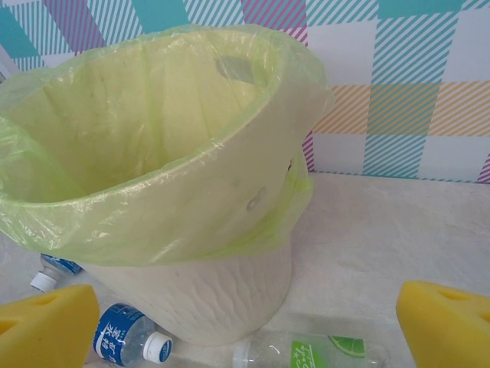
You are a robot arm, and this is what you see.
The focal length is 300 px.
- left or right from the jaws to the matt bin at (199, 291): Left.
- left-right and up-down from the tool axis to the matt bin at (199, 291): Left 4 cm, then down 13 cm.
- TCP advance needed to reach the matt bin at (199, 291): 13 cm.
